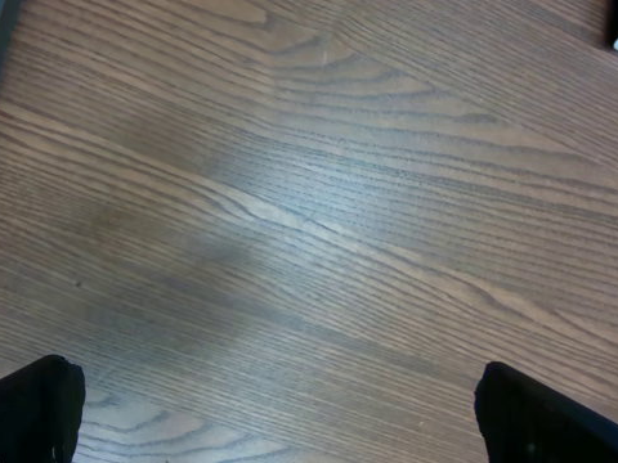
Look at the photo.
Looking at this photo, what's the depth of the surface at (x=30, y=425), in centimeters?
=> About 7.6 centimeters.
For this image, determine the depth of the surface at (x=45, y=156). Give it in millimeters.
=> Maybe 258 millimeters.
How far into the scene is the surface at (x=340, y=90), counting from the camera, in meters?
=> Maybe 0.299 meters.
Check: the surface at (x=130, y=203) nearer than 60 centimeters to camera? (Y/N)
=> Y
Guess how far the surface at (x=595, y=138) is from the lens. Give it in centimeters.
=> That's 34.5 centimeters.
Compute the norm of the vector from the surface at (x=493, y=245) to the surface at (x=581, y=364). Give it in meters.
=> Approximately 0.127 meters.
